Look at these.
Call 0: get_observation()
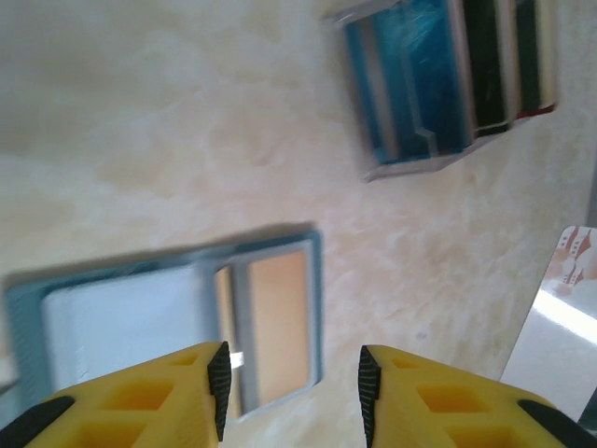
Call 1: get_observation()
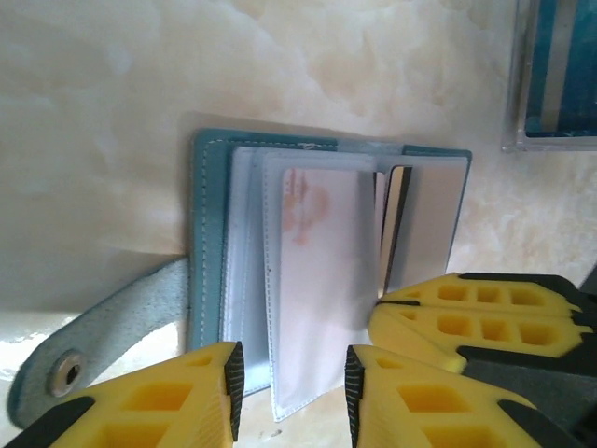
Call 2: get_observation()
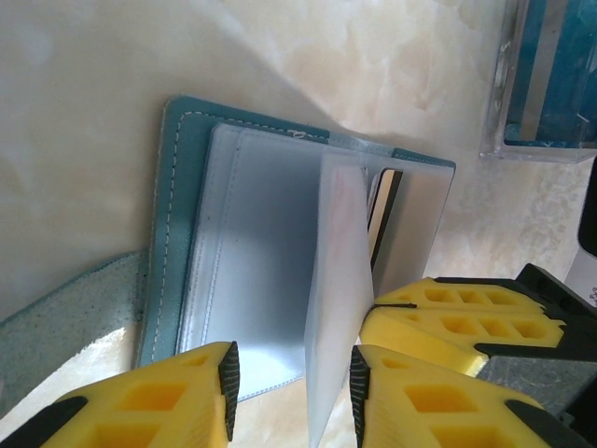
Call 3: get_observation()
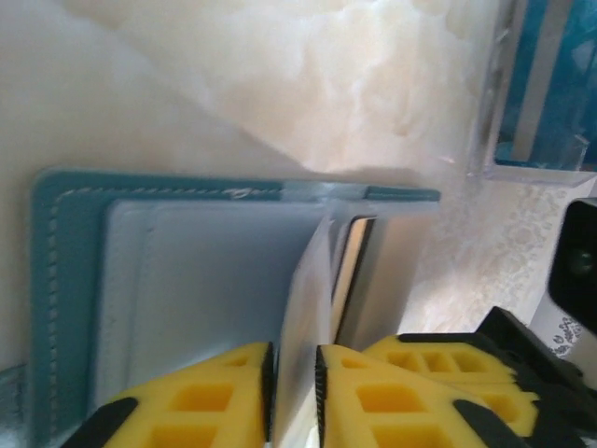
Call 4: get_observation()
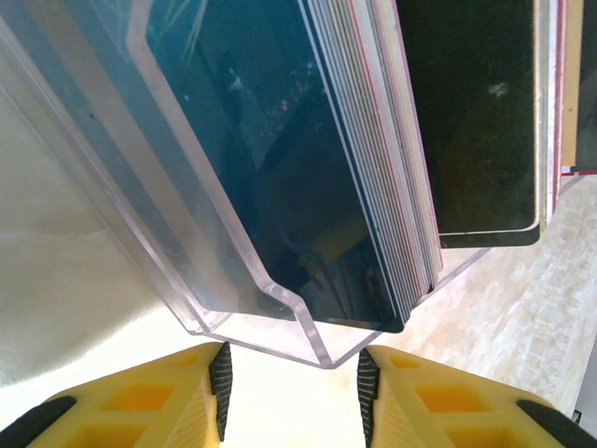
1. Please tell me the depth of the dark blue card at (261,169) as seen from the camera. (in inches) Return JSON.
{"answer_in": 2.4}
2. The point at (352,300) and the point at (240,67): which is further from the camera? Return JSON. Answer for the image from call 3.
{"answer": "point at (352,300)"}
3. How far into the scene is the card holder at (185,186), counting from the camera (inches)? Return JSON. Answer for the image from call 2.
{"answer_in": 3.9}
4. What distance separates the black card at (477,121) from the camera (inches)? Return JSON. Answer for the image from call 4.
{"answer_in": 2.6}
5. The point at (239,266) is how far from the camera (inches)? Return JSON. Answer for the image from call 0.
{"answer_in": 7.6}
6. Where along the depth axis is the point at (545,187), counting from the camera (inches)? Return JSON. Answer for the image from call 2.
{"answer_in": 13.9}
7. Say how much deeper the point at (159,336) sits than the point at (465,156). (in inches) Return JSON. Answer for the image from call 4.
{"answer_in": 1.4}
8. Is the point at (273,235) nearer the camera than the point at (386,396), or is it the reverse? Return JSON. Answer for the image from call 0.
{"answer": "point at (386,396)"}
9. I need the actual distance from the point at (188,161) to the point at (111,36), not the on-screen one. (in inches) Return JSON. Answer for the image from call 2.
{"answer_in": 1.3}
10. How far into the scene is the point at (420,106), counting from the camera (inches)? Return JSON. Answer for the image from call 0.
{"answer_in": 8.5}
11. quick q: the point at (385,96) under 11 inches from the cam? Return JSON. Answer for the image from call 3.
{"answer": true}
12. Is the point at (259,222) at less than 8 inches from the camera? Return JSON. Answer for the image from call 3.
{"answer": true}
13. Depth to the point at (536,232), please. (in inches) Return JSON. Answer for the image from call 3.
{"answer_in": 15.5}
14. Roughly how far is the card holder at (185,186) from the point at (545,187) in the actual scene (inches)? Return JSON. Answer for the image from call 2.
{"answer_in": 14.8}
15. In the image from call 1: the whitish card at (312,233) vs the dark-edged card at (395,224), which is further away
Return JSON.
{"answer": "dark-edged card"}
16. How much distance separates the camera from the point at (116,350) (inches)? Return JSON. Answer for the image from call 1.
{"answer_in": 4.5}
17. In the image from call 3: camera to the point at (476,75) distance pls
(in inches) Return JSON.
{"answer_in": 6.6}
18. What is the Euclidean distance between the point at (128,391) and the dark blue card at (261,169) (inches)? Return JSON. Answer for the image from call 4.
{"answer_in": 1.9}
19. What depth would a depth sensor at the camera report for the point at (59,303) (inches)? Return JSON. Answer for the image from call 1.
{"answer_in": 4.0}
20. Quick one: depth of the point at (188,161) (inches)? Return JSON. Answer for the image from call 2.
{"answer_in": 3.8}
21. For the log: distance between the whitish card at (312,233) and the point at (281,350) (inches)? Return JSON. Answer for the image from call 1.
{"answer_in": 1.8}
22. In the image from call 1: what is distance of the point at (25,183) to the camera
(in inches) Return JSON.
{"answer_in": 3.5}
